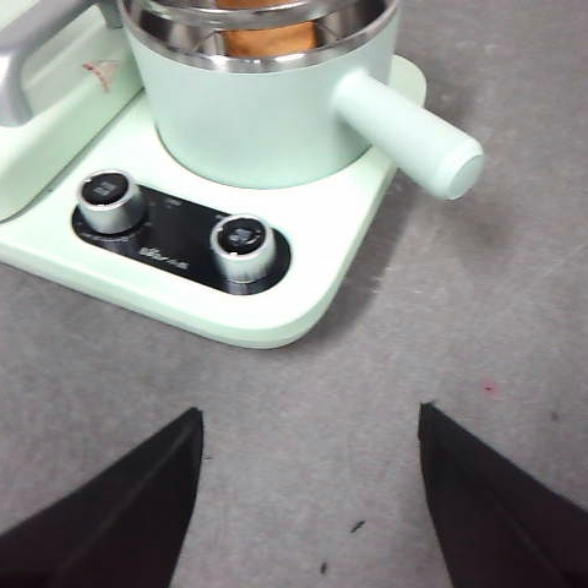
Fingers up or down in cam image for the steamer at (x=262, y=116) ... Up
the steamer at (x=262, y=116) sideways distance from gripper ... 1 in left
remaining TCP advance to the steamer at (x=262, y=116) ... 8 in
